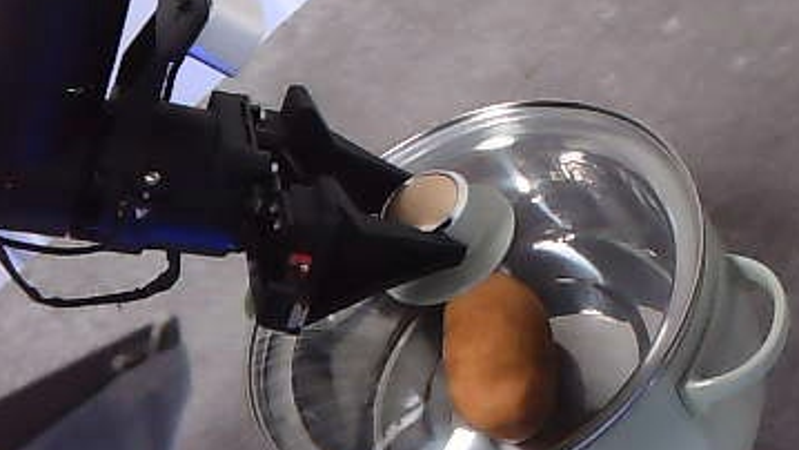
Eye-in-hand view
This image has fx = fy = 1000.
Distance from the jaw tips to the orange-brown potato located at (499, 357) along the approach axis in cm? 30.7 cm
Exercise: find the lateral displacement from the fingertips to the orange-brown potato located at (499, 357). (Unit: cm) 2.1 cm left
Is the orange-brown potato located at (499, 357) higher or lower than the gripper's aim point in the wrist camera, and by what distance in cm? 20.1 cm down
